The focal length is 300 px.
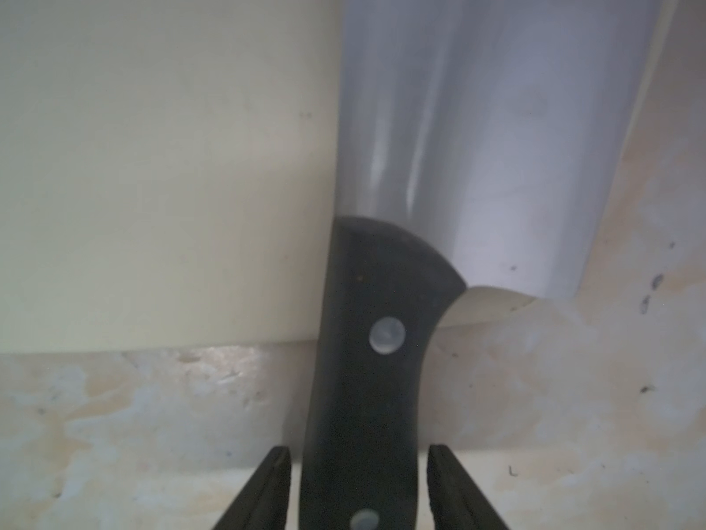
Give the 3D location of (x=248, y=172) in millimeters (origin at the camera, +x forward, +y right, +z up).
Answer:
(68, -23, 19)

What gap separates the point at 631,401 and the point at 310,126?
5.09 inches

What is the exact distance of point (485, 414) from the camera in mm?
94

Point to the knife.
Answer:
(490, 137)

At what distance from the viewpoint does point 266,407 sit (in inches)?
3.45

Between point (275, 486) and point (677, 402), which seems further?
point (677, 402)

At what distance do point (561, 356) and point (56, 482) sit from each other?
0.528ft

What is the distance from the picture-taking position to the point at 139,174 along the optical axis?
6.6 cm

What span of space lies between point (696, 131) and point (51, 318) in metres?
0.17

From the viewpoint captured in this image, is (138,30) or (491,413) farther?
(491,413)

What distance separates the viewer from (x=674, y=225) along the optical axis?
0.263 ft

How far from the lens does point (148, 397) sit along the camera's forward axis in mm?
85

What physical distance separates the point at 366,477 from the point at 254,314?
0.151 feet

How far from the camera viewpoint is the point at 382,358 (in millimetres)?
65

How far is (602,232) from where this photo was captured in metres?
0.08

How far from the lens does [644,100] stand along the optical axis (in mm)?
71

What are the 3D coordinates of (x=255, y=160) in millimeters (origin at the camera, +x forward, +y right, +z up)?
(67, -22, 21)
